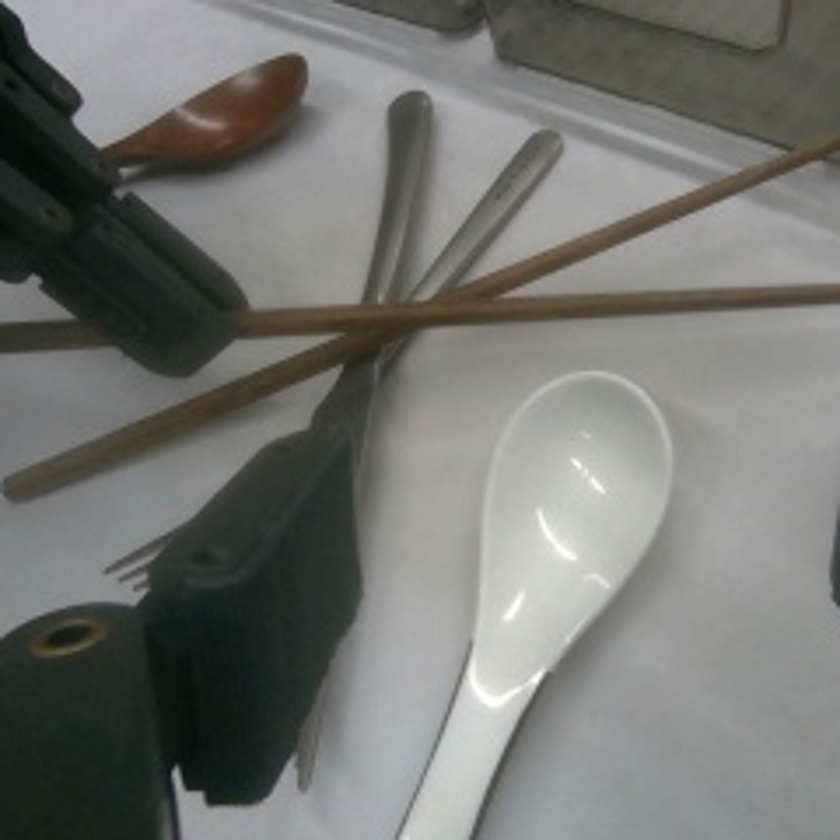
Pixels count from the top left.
**Question:** How much length does the brown wooden spoon seen at 236,113 have (m)? Tell me briefly.
**Answer:** close to 0.071 m

**Question:** Next, the distance between the brown wooden spoon seen at 236,113 and the white spoon seen at 582,460. Report lengths in m. Tell me briefly.
**Answer:** 0.194 m

**Question:** What's the depth of the brown wooden spoon seen at 236,113 in this frame (m)? Tell me briefly.
**Answer:** The depth is 0.274 m.

**Question:** What's the camera's distance to the white spoon seen at 582,460 (m)? Tell me briefly.
**Answer:** It's about 0.178 m away.

